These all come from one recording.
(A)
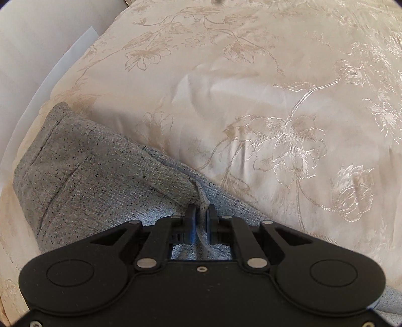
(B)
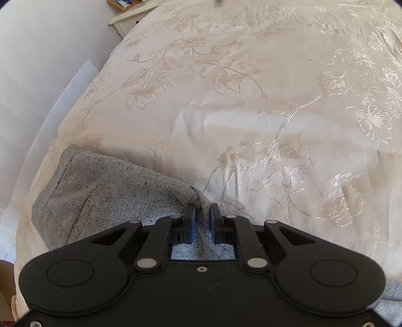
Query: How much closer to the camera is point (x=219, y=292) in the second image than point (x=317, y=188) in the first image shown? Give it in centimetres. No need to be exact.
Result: 10cm
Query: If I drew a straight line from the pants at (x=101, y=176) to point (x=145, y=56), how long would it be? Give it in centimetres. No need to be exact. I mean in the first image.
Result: 19cm
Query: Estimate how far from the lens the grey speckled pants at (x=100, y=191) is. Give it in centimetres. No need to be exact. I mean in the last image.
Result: 18cm
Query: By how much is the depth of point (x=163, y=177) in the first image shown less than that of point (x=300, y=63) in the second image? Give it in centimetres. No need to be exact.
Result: 9cm
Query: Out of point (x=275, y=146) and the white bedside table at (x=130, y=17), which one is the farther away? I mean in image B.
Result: The white bedside table at (x=130, y=17)
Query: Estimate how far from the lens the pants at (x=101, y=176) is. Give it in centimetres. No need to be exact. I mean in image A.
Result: 16cm
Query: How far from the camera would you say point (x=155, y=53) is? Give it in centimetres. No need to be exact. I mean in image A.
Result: 24cm
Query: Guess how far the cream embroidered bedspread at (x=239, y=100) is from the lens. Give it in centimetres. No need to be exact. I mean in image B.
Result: 23cm
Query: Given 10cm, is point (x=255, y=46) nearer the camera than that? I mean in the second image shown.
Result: No
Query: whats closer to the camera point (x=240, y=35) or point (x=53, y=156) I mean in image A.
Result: Point (x=53, y=156)
